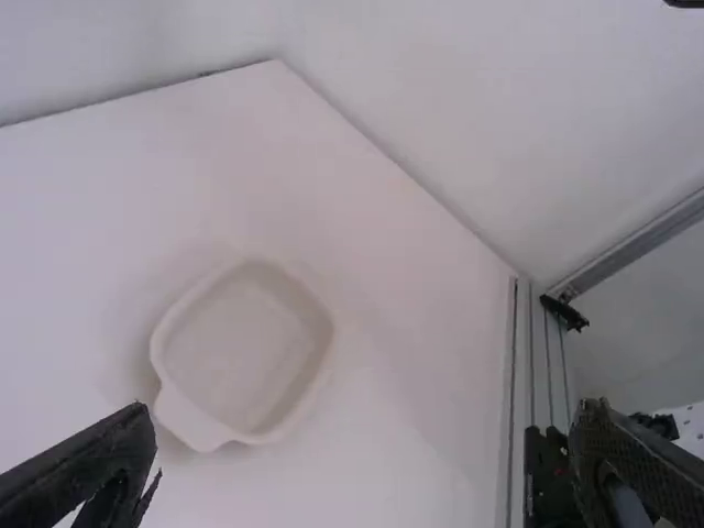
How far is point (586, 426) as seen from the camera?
88 mm

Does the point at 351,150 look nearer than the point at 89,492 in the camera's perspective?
No

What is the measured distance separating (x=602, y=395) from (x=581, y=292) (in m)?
0.343

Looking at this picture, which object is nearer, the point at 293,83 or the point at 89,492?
the point at 89,492

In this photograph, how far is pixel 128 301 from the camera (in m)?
0.385

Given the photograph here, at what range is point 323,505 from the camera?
14.96 inches

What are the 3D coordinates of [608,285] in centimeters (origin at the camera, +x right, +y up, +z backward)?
(51.9, -3.6, -89.5)

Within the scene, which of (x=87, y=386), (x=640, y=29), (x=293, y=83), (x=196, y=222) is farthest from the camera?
(x=293, y=83)

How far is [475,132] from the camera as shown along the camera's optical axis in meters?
0.846

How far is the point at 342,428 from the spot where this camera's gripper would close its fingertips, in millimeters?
371

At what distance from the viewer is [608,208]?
83.2 centimetres

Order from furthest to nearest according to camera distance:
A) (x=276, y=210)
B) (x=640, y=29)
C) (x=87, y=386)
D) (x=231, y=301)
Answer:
(x=640, y=29) > (x=276, y=210) > (x=231, y=301) > (x=87, y=386)

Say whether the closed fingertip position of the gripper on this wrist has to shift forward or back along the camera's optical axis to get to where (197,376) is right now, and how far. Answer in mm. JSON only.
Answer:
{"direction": "forward", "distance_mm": 286}

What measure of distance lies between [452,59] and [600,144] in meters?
0.314

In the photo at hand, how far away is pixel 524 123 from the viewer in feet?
2.654

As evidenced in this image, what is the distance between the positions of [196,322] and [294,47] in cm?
69.5

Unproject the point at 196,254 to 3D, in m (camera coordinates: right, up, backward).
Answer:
(-0.179, 0.015, -0.463)

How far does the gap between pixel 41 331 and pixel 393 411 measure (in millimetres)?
351

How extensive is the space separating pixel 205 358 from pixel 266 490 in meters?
0.128

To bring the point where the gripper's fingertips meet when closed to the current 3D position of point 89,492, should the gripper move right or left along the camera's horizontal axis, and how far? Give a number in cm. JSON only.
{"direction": "left", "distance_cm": 4.7}

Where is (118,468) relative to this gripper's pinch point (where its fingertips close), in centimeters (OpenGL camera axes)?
(-4.6, -0.3, 1.5)

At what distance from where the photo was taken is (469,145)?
0.863 metres

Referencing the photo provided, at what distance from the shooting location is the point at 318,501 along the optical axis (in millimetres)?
379

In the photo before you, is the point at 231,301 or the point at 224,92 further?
the point at 224,92

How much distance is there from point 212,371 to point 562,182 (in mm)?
740

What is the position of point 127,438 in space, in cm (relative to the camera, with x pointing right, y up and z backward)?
(-4.5, -3.3, -8.2)

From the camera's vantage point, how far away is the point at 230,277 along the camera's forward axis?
449 mm
